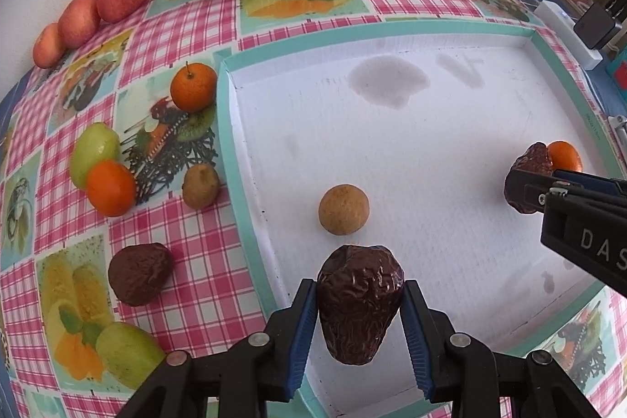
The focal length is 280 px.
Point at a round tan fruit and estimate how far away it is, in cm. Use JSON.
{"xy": [344, 209], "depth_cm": 13.8}
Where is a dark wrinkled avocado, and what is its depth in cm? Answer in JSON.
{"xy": [360, 316], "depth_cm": 10.7}
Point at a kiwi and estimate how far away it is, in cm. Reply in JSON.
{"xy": [200, 186], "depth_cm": 13.9}
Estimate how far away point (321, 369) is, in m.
0.137
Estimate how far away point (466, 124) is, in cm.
18.6
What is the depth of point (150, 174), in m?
0.157
